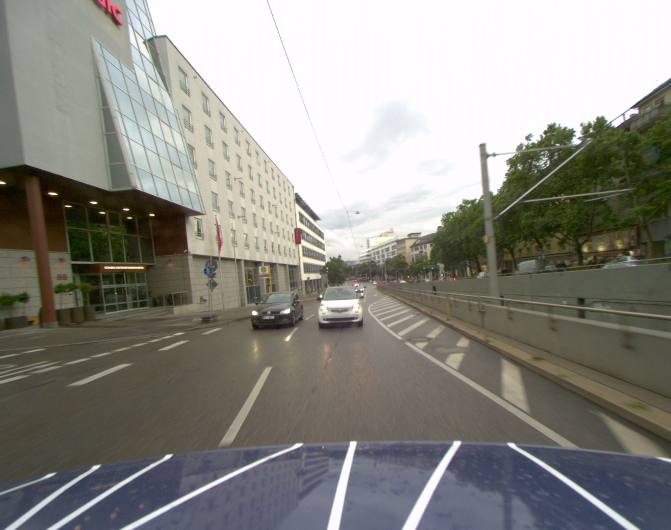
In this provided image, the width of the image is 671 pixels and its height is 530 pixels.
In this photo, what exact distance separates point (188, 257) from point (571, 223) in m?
37.3

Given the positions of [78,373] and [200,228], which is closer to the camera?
[78,373]

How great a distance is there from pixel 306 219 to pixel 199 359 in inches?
2533

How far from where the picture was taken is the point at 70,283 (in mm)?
17482

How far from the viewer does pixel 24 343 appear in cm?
1105

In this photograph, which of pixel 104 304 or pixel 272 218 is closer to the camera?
pixel 104 304

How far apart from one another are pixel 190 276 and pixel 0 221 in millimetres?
9594

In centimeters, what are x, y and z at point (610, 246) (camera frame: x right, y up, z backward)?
(3613, 243, -3848)

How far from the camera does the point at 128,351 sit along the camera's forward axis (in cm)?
934

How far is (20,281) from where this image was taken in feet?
50.5

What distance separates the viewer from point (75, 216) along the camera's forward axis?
68.5ft

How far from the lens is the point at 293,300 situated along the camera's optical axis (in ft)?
44.6

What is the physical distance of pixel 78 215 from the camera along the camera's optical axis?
2091 centimetres

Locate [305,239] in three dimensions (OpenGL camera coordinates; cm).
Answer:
(-621, 536, -6760)

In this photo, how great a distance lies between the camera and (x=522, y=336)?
5.96 meters

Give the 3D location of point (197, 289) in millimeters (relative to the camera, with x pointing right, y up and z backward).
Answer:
(-10596, -1986, -24508)

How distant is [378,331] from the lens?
34.6 ft

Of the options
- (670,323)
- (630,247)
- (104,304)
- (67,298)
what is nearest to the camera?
(670,323)

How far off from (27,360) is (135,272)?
1359 cm

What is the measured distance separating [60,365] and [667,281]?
1976 centimetres

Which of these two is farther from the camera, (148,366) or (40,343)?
(40,343)

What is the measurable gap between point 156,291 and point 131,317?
582cm

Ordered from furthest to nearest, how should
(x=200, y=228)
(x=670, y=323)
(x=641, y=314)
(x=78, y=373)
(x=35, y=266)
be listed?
(x=200, y=228)
(x=35, y=266)
(x=641, y=314)
(x=670, y=323)
(x=78, y=373)
